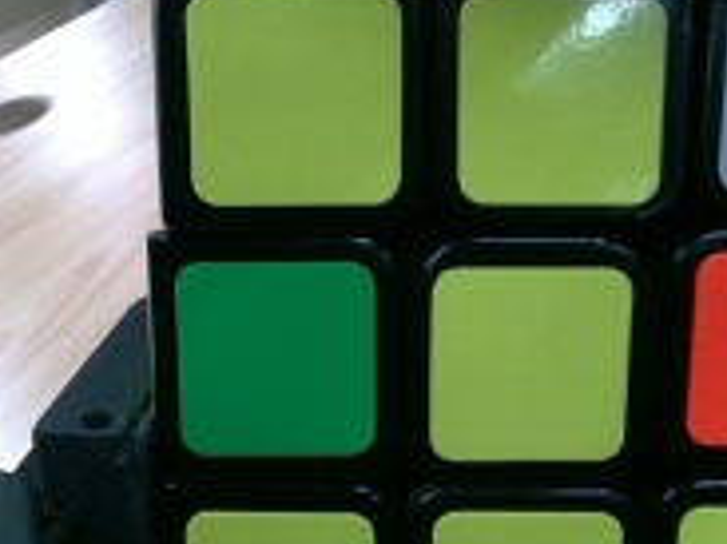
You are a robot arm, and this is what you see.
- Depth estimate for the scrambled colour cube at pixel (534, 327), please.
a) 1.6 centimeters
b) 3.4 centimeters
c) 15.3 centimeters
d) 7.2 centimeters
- d) 7.2 centimeters
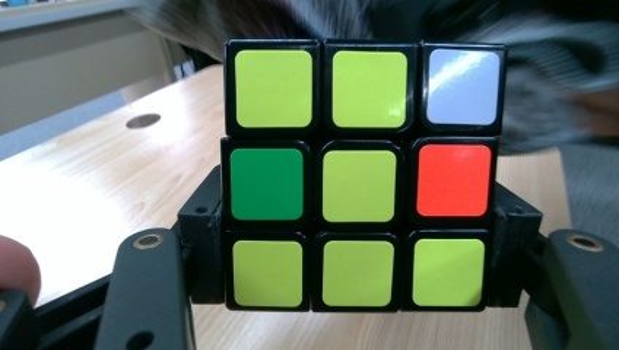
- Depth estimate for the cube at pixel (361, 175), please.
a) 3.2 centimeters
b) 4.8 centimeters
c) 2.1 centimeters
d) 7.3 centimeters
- d) 7.3 centimeters
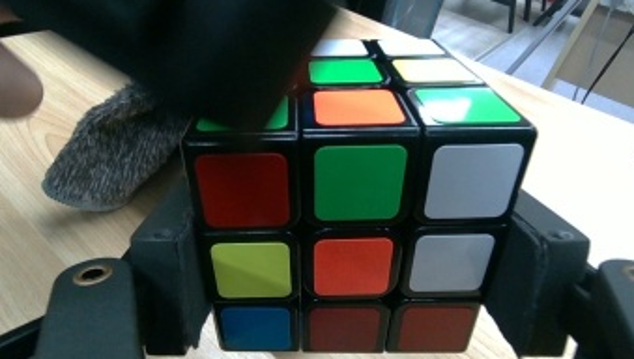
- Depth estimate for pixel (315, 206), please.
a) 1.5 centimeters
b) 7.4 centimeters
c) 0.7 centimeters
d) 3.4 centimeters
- b) 7.4 centimeters
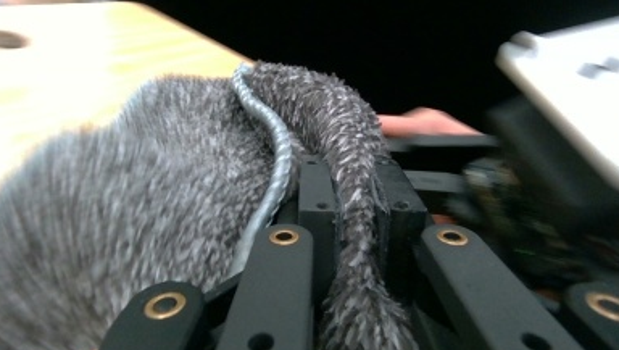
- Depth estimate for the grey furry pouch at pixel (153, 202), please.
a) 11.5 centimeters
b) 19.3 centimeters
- a) 11.5 centimeters
